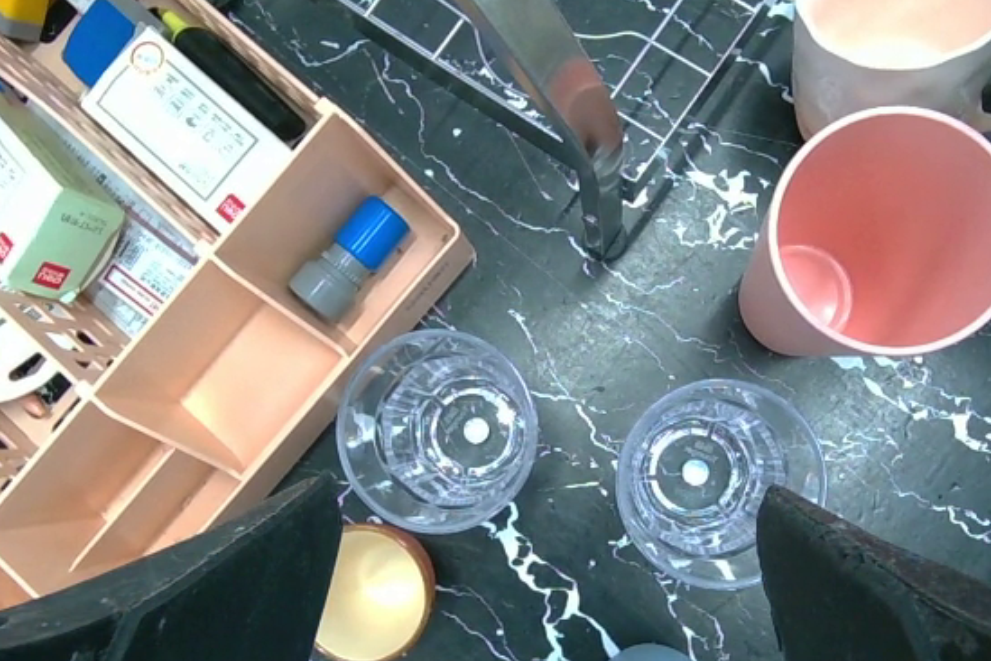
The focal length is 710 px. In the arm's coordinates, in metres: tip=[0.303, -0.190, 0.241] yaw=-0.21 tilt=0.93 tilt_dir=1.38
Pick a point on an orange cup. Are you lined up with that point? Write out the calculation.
Orange cup: at (892, 241)
Spot straight below the gripper: (566, 467)
Offset right in the picture ~ 0.147 m
Offset up in the picture ~ 0.103 m
Picture right, in the arm's axes = (cos(yaw), sin(yaw)) = (cos(-0.21), sin(-0.21)) = (0.978, -0.208)
Picture up, in the arm's axes = (-sin(yaw), cos(yaw)) = (0.208, 0.978)
Move = offset right * picture right + offset up * picture up = 0.147 * (0.978, -0.208) + 0.103 * (0.208, 0.978) = (0.165, 0.070) m
Goal = tip + move = (0.303, -0.190) + (0.165, 0.070) = (0.468, -0.120) m
Distance to move = sqrt(0.165**2 + 0.070**2) = 0.179 m
Lined up (within 0.02 m)? 0.179 >= 0.02, so no
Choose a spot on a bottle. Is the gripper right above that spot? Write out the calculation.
Bottle: at (331, 280)
Spot straight below the gripper: (566, 467)
Offset right in the picture ~ -0.118 m
Offset up in the picture ~ 0.094 m
Picture right, in the arm's axes = (cos(yaw), sin(yaw)) = (cos(-0.21), sin(-0.21)) = (0.978, -0.208)
Picture up, in the arm's axes = (-sin(yaw), cos(yaw)) = (0.208, 0.978)
Move = offset right * picture right + offset up * picture up = -0.118 * (0.978, -0.208) + 0.094 * (0.208, 0.978) = (-0.096, 0.116) m
Goal = tip + move = (0.303, -0.190) + (-0.096, 0.116) = (0.207, -0.074) m
Distance to move = sqrt((-0.096)**2 + 0.116**2) = 0.151 m
Lined up (within 0.02 m)? 0.151 >= 0.02, so no
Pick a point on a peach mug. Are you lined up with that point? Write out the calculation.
Peach mug: at (883, 37)
Spot straight below the gripper: (566, 467)
Offset right in the picture ~ 0.152 m
Offset up in the picture ~ 0.205 m
Picture right, in the arm's axes = (cos(yaw), sin(yaw)) = (cos(-0.21), sin(-0.21)) = (0.978, -0.208)
Picture up, in the arm's axes = (-sin(yaw), cos(yaw)) = (0.208, 0.978)
Move = offset right * picture right + offset up * picture up = 0.152 * (0.978, -0.208) + 0.205 * (0.208, 0.978) = (0.191, 0.169) m
Goal = tip + move = (0.303, -0.190) + (0.191, 0.169) = (0.494, -0.021) m
Distance to move = sqrt(0.191**2 + 0.169**2) = 0.255 m
Lined up (within 0.02 m)? 0.255 >= 0.02, so no
